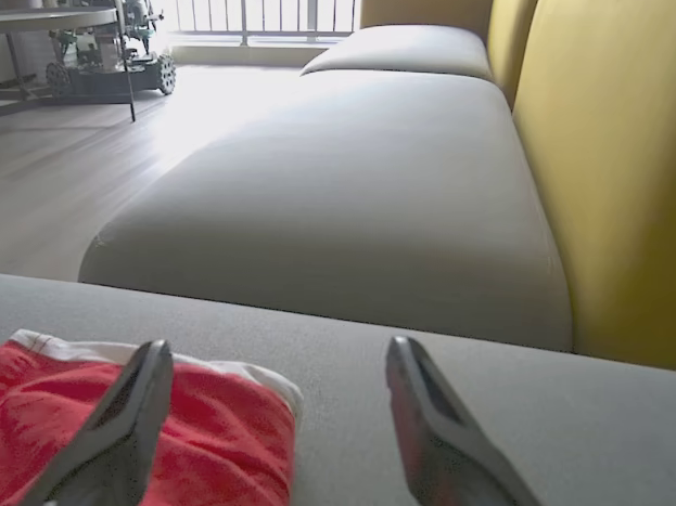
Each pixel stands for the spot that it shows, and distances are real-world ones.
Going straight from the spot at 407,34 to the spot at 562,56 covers 134.4 centimeters.
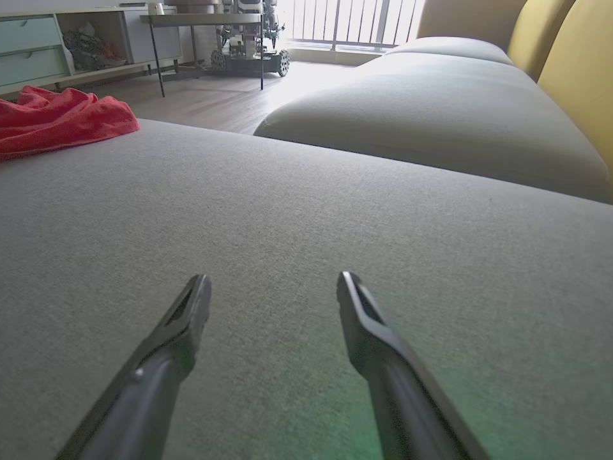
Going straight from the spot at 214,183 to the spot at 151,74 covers 318.2 centimeters.
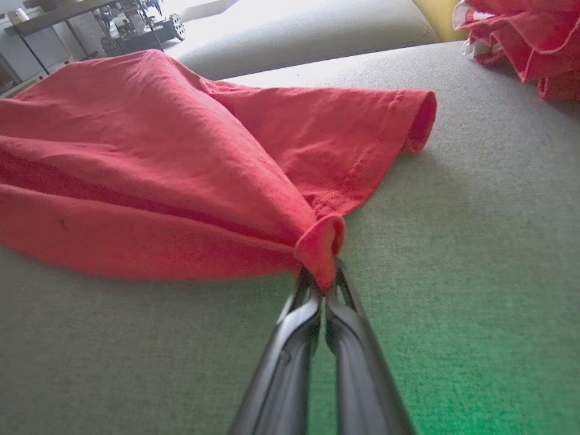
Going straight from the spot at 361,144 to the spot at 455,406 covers 13.4 centimeters.
